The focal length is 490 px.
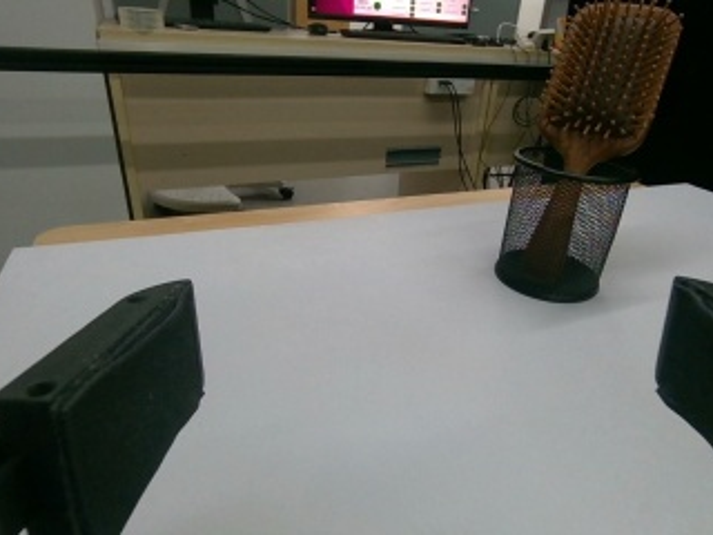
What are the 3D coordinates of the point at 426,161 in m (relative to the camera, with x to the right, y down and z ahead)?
(0.253, -0.377, 1.719)

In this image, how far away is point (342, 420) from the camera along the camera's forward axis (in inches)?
9.66

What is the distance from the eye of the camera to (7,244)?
4.271ft

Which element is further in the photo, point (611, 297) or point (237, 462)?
point (611, 297)

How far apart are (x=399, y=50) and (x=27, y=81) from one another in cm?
97.7

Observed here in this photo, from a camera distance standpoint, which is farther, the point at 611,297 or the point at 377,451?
the point at 611,297

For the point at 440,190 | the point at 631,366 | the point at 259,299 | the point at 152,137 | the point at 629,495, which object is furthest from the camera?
the point at 440,190

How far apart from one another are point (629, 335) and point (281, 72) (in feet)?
3.17

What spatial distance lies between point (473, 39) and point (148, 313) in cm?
186.9

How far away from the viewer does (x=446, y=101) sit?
1627mm

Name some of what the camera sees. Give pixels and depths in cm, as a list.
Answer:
- cup (560,228): 33.7 cm

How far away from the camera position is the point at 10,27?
3.614ft

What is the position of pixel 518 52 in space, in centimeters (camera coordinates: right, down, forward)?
(51.6, -68.6, 151.5)

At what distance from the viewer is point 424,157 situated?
170.4 centimetres

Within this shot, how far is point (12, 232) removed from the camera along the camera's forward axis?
50.93 inches

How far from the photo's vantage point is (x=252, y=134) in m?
1.46

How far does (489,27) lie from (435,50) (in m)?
0.83

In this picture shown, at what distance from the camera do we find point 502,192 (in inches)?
26.02
